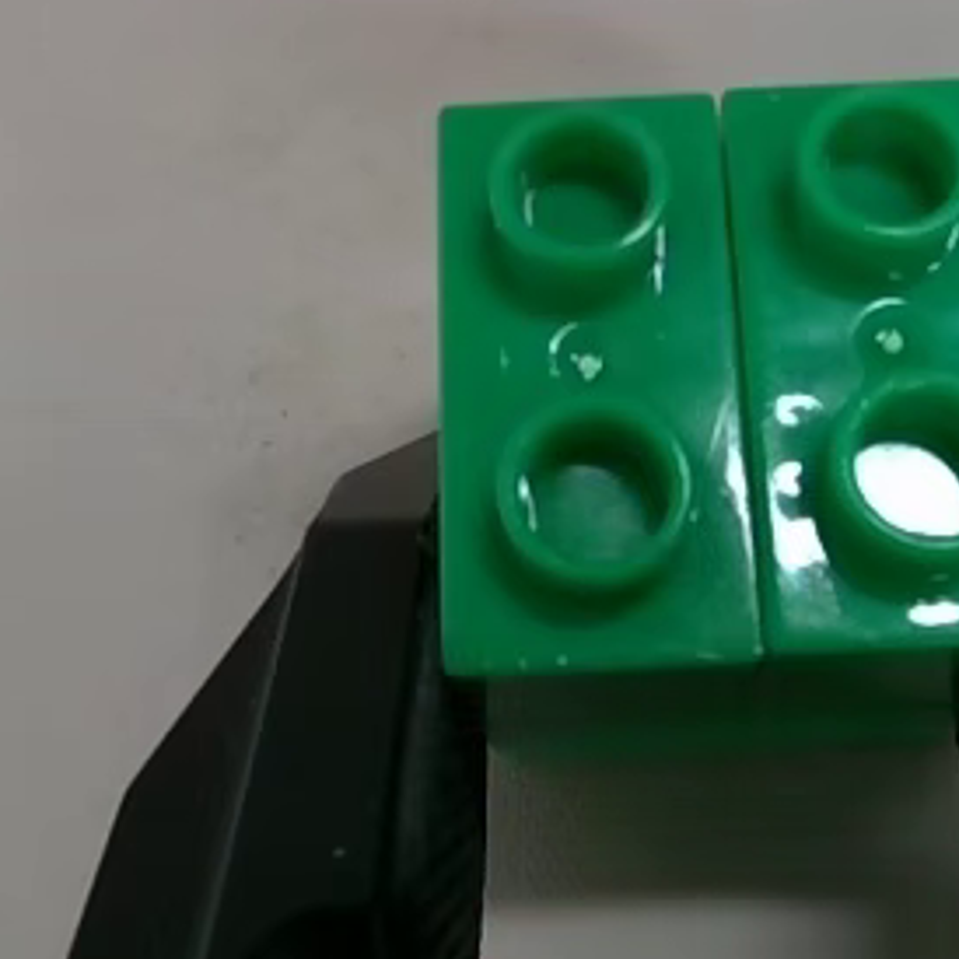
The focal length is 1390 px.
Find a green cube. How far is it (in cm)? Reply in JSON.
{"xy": [596, 551], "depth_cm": 7.2}
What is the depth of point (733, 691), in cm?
7.6
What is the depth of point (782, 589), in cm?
7.1
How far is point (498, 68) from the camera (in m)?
0.12
